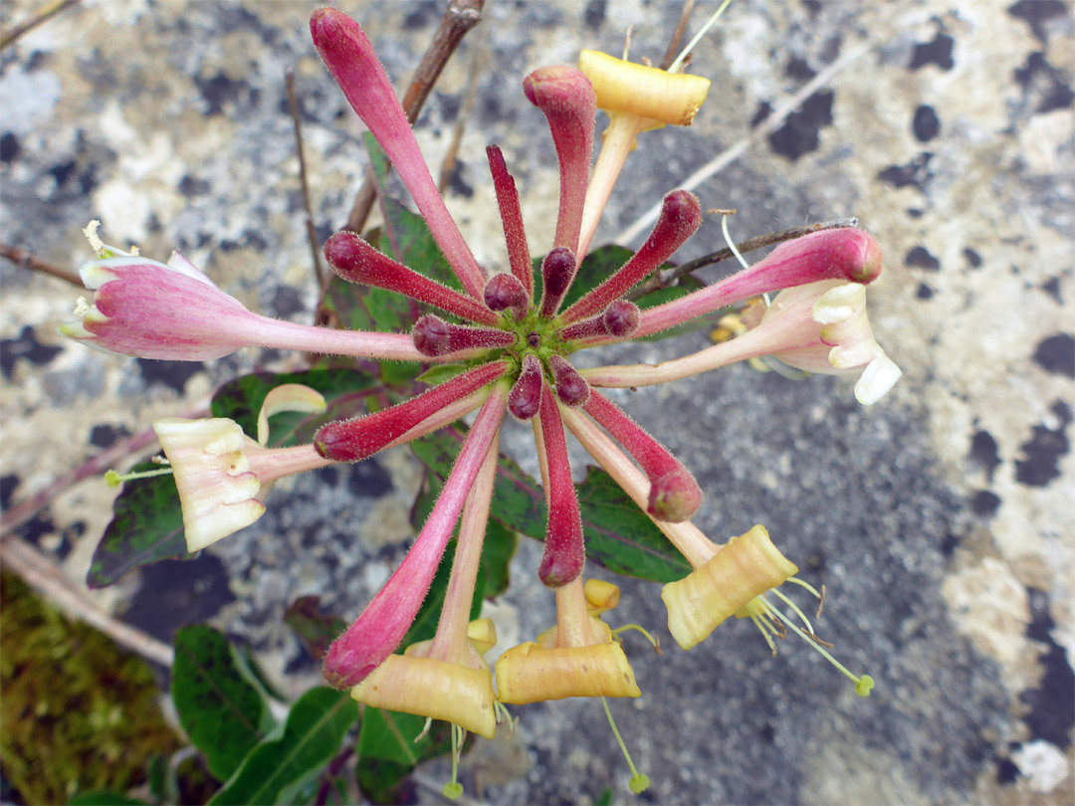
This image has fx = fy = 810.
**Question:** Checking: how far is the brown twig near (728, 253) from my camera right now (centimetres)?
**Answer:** 11.4 centimetres

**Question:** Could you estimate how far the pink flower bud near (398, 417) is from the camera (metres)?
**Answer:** 0.093 metres

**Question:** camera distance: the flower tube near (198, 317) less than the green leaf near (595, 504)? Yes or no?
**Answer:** Yes

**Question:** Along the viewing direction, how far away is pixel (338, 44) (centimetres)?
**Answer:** 9.4 centimetres

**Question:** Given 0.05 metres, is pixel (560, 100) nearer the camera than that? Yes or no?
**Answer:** No

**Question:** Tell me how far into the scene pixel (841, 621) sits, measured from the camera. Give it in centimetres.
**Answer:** 16.2 centimetres

